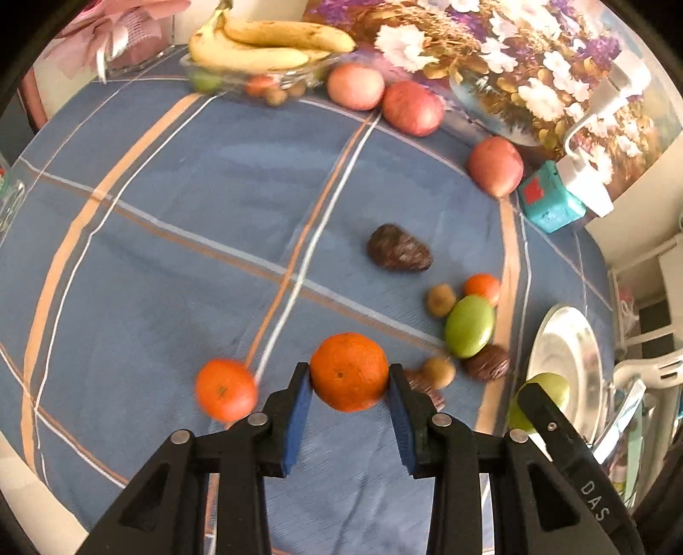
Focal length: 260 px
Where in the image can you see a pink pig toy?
I don't see a pink pig toy.
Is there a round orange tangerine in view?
Yep.
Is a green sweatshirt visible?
Nope.
